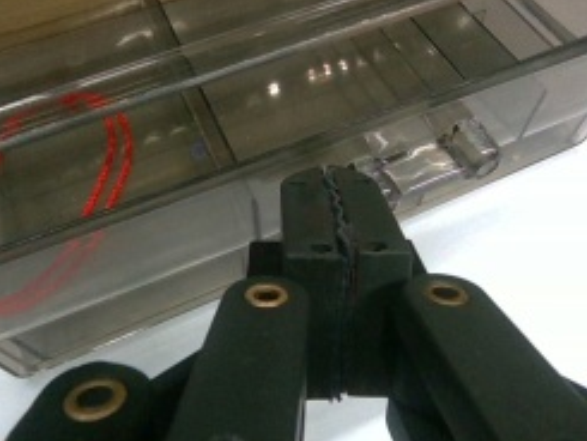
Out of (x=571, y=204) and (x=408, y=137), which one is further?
(x=571, y=204)

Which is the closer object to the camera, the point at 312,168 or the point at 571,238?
the point at 312,168

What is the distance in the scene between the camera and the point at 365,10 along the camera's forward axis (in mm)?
115

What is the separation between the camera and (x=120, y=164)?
0.651ft

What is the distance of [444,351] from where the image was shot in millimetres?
63

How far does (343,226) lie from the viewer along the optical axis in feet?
0.28

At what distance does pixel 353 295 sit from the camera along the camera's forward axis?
78 mm

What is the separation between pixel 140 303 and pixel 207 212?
0.282 ft

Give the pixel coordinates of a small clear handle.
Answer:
(446, 149)

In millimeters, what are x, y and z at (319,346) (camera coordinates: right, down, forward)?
(4, 18, 78)

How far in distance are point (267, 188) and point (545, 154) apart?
0.16 metres

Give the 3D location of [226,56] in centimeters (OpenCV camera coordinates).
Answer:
(-1.4, -3.5, 10.8)

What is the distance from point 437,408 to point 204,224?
2.06 inches

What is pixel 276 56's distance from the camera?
0.352 ft

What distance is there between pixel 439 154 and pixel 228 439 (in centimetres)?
8.5

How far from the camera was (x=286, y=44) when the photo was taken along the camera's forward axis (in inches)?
4.28

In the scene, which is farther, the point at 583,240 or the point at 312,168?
the point at 583,240

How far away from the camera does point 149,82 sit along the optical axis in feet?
0.34
